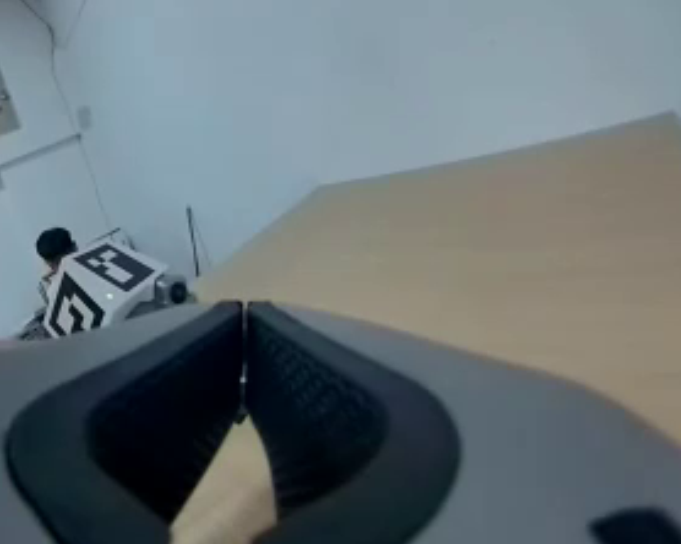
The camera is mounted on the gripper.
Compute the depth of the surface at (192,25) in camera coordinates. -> 104.3 centimetres
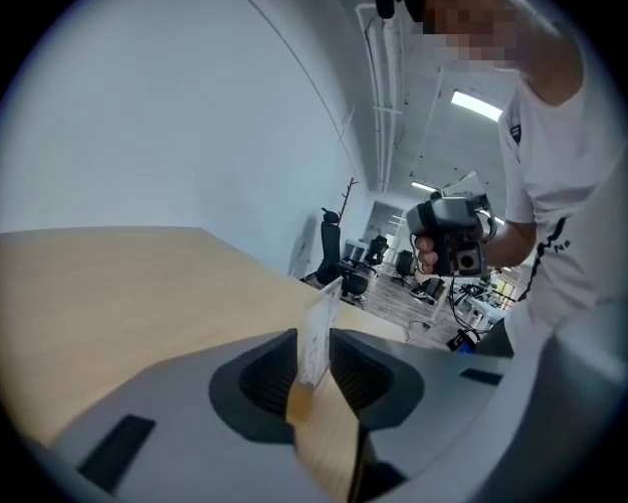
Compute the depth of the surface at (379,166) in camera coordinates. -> 300.6 centimetres
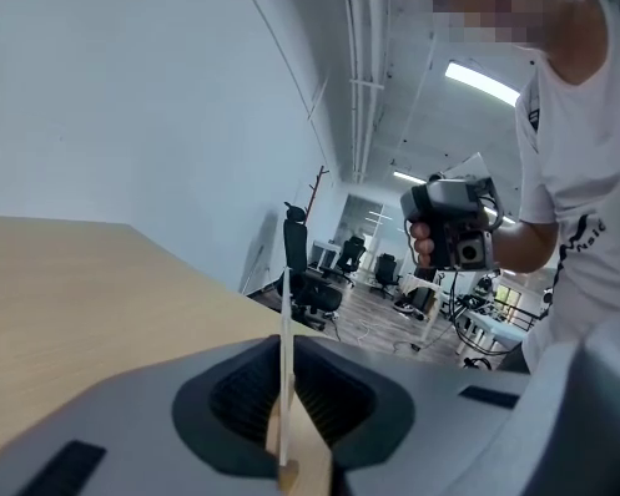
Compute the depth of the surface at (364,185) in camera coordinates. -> 434.6 centimetres
